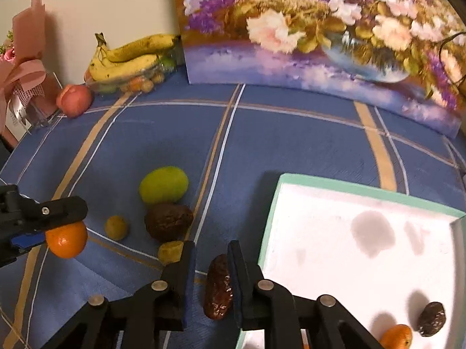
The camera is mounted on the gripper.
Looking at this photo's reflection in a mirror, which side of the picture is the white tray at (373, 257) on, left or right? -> left
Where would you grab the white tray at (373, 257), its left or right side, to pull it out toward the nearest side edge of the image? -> right
